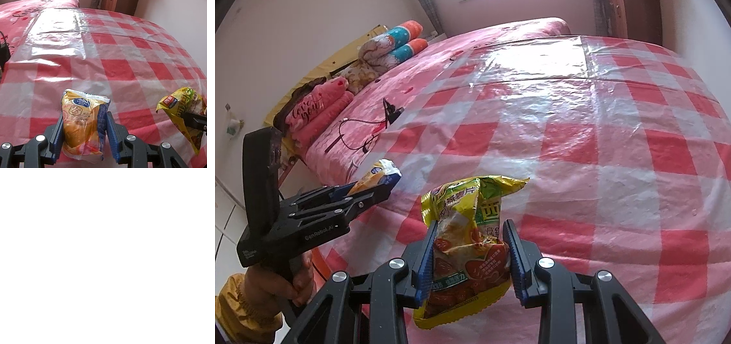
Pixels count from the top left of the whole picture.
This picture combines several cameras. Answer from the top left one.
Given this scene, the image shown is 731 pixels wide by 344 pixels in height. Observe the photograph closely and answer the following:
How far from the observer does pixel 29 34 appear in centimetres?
23.5

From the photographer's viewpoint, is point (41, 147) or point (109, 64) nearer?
point (41, 147)

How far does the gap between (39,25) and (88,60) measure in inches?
7.99

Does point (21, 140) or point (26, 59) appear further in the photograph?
point (26, 59)

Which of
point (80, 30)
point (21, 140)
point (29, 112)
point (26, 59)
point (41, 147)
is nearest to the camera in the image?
point (41, 147)

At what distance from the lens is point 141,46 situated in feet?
0.99

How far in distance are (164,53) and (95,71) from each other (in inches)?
9.73

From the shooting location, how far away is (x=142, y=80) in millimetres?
212

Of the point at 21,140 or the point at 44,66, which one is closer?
the point at 21,140

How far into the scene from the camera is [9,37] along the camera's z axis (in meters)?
0.39

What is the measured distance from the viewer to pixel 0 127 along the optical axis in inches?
3.86

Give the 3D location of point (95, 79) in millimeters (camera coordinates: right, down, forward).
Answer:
(-13, -7, 185)

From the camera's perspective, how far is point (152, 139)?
142 mm

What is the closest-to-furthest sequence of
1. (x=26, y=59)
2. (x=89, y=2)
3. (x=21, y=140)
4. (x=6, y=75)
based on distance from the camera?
(x=21, y=140)
(x=6, y=75)
(x=26, y=59)
(x=89, y=2)

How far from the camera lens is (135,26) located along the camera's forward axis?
1.358ft

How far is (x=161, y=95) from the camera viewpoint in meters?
0.20

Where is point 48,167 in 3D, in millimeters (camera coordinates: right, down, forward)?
(-54, 87, 92)

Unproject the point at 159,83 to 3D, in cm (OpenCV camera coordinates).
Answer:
(11.3, -0.1, 22.0)

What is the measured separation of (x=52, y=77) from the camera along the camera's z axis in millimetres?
168

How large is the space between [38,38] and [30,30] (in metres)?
0.06

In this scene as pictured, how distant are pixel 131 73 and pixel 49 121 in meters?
0.16

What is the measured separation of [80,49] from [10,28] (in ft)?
1.79

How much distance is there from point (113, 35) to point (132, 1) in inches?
58.80
